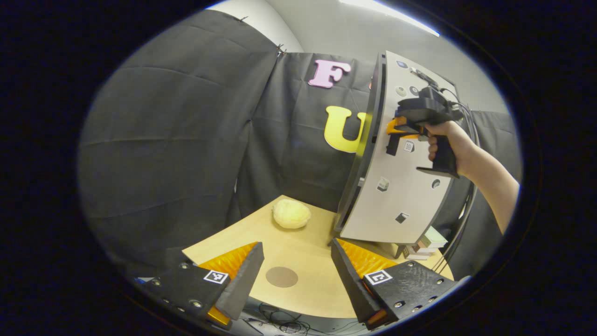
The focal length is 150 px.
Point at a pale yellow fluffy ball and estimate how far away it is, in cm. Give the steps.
Position in the image: (291, 213)
Edges: (272, 213), (311, 213)
Size in the image = 311 − 272 = 39 px
Physical size ≈ 18.9 cm
Distance from the camera = focal length × physical size ÷ size in the image = 150 × 18.9 ÷ 39 = 72.7 cm
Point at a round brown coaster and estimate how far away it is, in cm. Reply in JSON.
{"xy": [281, 276], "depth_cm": 37.5}
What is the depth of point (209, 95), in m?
0.634
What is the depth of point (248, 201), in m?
1.156
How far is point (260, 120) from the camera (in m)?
1.014
